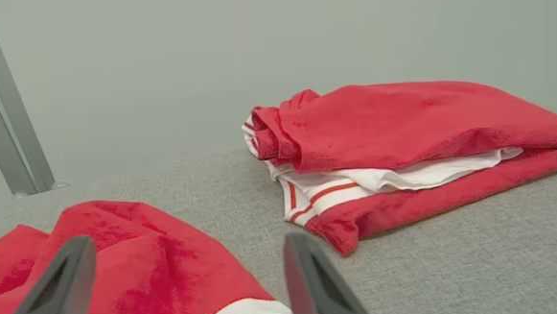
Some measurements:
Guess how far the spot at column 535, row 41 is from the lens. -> The spot at column 535, row 41 sits about 35 in away.
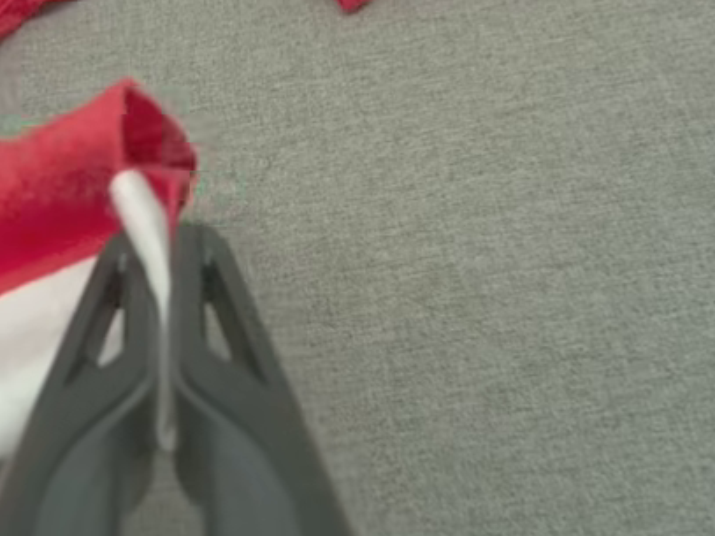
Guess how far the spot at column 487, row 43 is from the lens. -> The spot at column 487, row 43 sits about 11 in away.
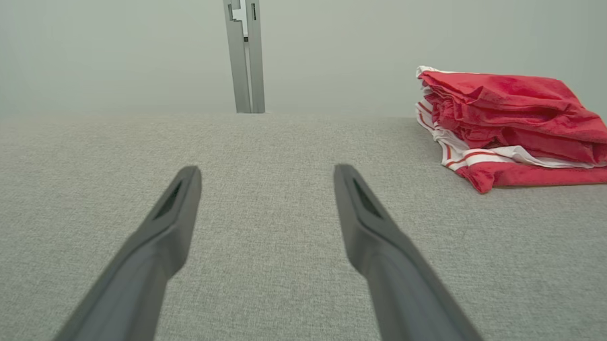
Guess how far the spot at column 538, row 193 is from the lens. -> The spot at column 538, row 193 sits about 13 in away.
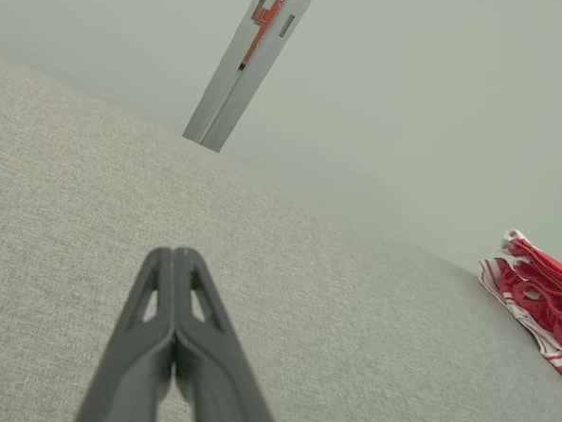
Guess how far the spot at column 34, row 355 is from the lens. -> The spot at column 34, row 355 sits about 8 in away.
